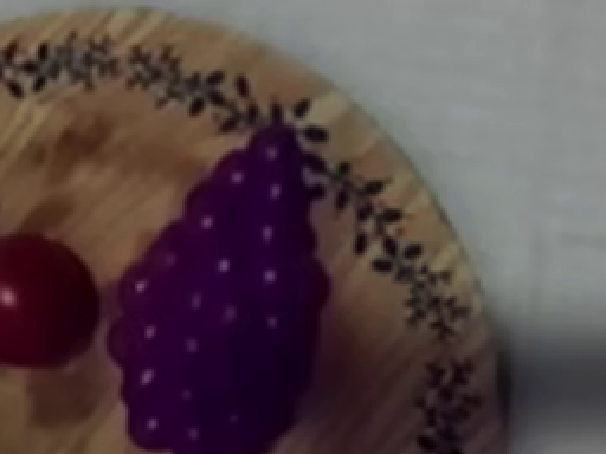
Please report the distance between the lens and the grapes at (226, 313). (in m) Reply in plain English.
Along the camera's viewing axis, the grapes at (226, 313) is 0.295 metres out.
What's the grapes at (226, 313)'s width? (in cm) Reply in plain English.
The span of the grapes at (226, 313) from edge to edge is 9.7 centimetres.
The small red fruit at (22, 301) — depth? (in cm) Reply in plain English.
In camera coordinates, the small red fruit at (22, 301) has a depth of 32.6 centimetres.
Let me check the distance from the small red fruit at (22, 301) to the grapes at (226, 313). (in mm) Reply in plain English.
distance from the small red fruit at (22, 301) to the grapes at (226, 313) is roughly 80 millimetres
